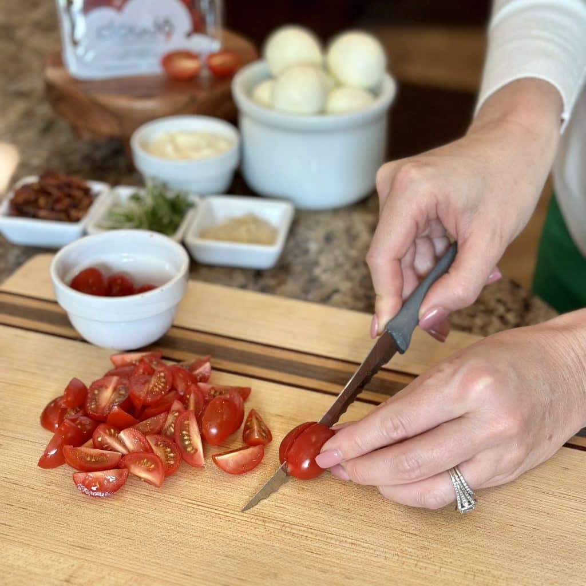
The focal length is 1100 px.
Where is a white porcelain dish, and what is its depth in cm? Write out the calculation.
Location: (311, 146)
Edges: (240, 131), (382, 162)
Size in the image = √((382 − 240)² + (162 − 131)²) = 145 px
Real size ≈ 11.6 cm
Distance = focal length × real size / size in the image = 1100 × 11.6 / 145 = 88.0 cm
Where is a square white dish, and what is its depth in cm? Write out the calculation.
Location: (123, 198)
Edges: (100, 209), (193, 214)
Size in the image = √((193 − 100)² + (214 − 209)²) = 93 px
Real size ≈ 7.2 cm
Distance = focal length × real size / size in the image = 1100 × 7.2 / 93 = 85.2 cm
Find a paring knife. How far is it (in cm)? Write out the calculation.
Location: (371, 361)
Edges: (246, 509), (455, 244)
Size in the image = √((455 − 246)² + (509 − 244)²) = 337 px
Real size ≈ 20.7 cm
Distance = focal length × real size / size in the image = 1100 × 20.7 / 337 = 67.6 cm
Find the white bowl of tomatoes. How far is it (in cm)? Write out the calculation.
Location: (121, 286)
Edges: (55, 293), (186, 280)
Size in the image = √((186 − 55)² + (293 − 280)²) = 132 px
Real size ≈ 8.7 cm
Distance = focal length × real size / size in the image = 1100 × 8.7 / 132 = 72.5 cm
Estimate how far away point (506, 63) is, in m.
0.748
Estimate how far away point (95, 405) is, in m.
0.682
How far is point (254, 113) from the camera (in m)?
0.862
